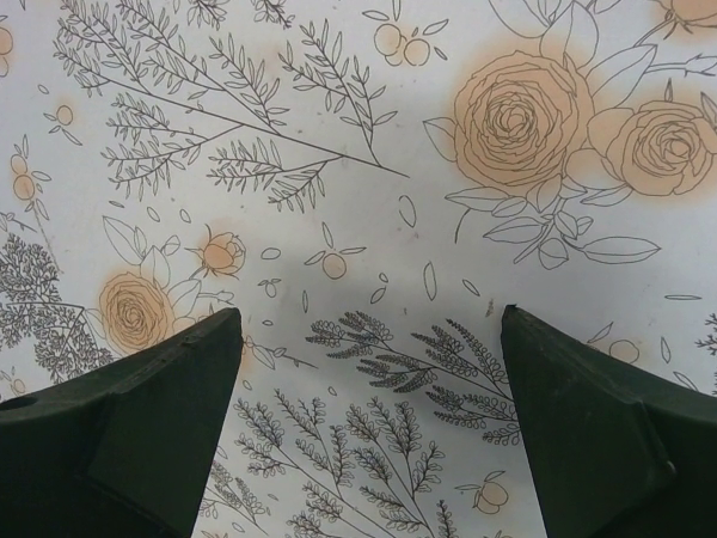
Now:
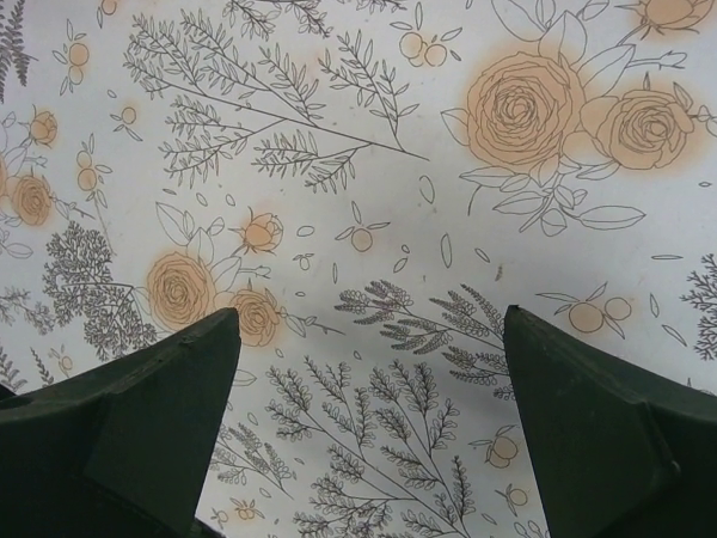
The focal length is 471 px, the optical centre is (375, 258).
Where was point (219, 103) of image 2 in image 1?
[166, 104]
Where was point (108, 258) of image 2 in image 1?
[54, 276]
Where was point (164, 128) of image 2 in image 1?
[106, 131]
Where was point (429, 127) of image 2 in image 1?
[410, 138]
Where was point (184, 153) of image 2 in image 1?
[130, 161]
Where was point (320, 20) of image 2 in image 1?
[280, 7]
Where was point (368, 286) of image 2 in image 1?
[342, 317]
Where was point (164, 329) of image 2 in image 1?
[121, 354]
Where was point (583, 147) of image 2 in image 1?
[590, 168]
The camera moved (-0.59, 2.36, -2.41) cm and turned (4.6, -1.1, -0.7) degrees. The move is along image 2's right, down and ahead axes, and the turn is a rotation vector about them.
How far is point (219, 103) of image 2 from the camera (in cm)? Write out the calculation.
In image 1: (166, 104)
Lens distortion: small
Without the rotation = (166, 104) rotated by (-4.6, 1.1, 0.7) degrees = (183, 144)
Shift in y = 144 − 103 = 41 px
Pixels from centre = 144 − 258 = -114 px
Depth = (focal length × move down − pixels from centre × move ahead) / shift = (471 × 2.36 − (-114) × (-2.41)) / 41 = (1111.56 − 274.74) / 41 = 836.82 / 41 = 20.4 cm
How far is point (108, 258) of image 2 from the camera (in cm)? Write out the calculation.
In image 1: (54, 276)
Lens distortion: small
Without the rotation = (54, 276) rotated by (-4.6, 1.1, 0.7) degrees = (65, 310)
Shift in y = 310 − 258 = 52 px
Pixels from centre = 310 − 258 = 52 px
Depth = (focal length × move down − pixels from centre × move ahead) / shift = (471 × 2.36 − 52 × (-2.41)) / 52 = (1111.56 − (-125.32)) / 52 = 1236.88 / 52 = 23.8 cm
